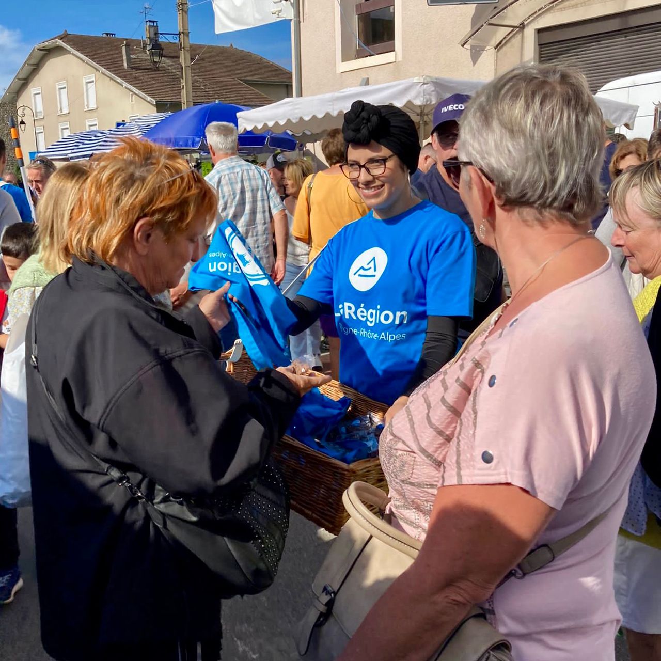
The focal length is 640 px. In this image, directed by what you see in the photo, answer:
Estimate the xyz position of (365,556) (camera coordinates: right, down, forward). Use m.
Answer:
(0.07, 0.46, 1.29)

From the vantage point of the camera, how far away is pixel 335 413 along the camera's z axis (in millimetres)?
2188

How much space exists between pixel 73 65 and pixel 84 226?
43.0 m

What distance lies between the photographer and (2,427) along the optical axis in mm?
2521

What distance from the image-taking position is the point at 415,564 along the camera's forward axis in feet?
3.50

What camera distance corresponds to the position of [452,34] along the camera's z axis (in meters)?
10.5

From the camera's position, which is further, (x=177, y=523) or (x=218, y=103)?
(x=218, y=103)

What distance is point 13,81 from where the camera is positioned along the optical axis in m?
42.9

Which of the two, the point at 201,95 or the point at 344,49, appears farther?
the point at 201,95

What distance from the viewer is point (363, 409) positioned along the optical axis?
92.9 inches

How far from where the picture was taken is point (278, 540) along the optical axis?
1.58m

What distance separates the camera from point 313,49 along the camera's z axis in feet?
41.1

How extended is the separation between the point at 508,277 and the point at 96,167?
99 cm

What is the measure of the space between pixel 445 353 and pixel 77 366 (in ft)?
3.95

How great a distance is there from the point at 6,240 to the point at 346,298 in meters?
2.22

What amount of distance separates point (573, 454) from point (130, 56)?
42.2m

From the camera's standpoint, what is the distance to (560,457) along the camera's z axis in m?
0.97

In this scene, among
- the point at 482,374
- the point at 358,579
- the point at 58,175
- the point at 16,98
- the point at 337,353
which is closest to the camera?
the point at 482,374

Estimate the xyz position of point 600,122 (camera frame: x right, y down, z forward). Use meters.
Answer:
(0.46, -0.36, 1.10)

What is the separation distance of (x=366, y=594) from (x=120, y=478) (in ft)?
1.89

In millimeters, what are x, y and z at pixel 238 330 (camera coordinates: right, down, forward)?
(-329, 1, 2291)

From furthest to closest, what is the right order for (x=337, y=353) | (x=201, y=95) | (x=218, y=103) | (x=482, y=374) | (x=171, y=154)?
(x=201, y=95) → (x=218, y=103) → (x=337, y=353) → (x=171, y=154) → (x=482, y=374)
